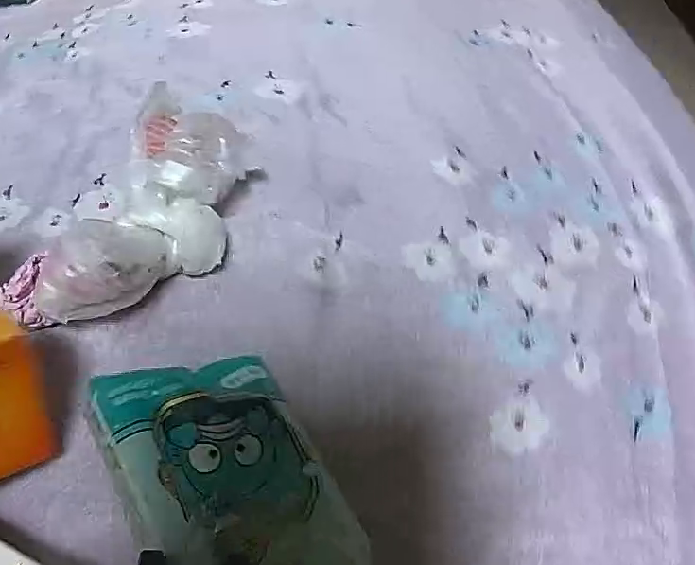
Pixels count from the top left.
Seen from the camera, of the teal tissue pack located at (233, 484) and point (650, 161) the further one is point (650, 161).
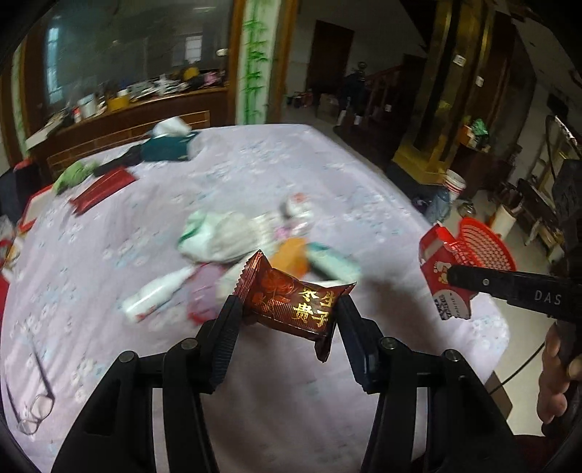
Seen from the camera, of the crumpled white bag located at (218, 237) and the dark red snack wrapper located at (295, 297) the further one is the crumpled white bag.
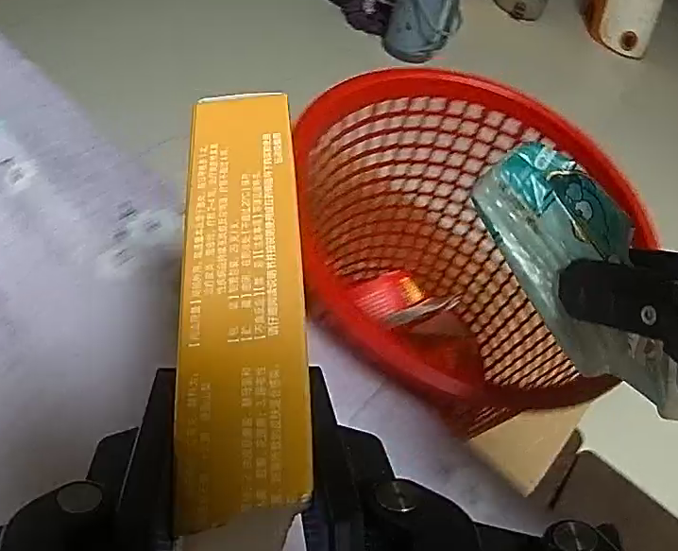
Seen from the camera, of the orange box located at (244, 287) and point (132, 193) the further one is point (132, 193).
